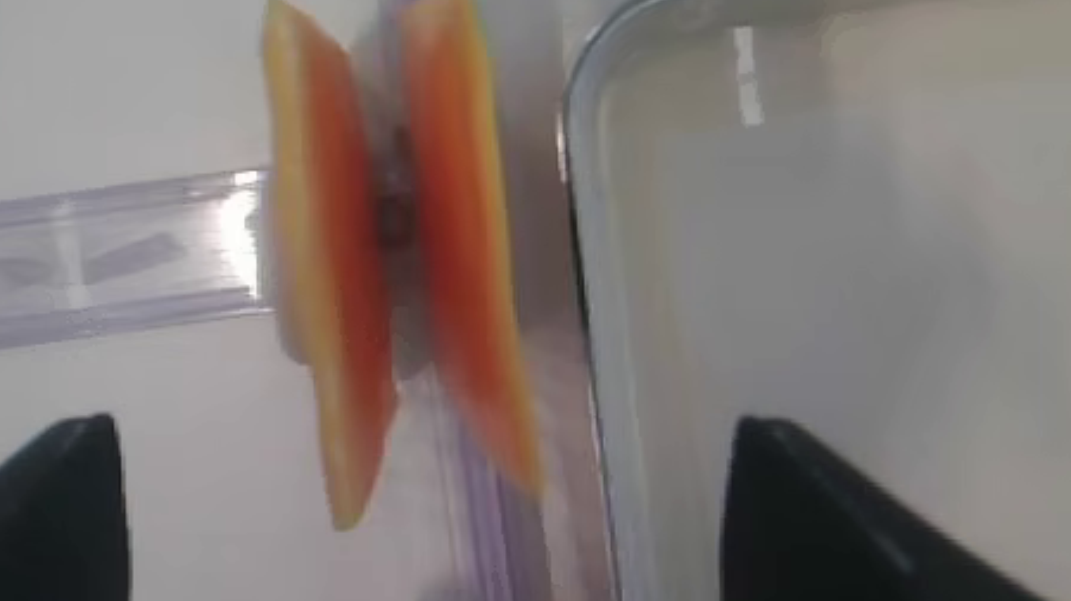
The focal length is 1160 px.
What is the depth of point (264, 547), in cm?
27.9
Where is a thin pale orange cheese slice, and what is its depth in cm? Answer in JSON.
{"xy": [324, 169], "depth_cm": 18.8}
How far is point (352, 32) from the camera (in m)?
0.266
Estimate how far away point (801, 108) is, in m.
0.264
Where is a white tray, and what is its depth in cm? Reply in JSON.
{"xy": [872, 193], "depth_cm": 26.4}
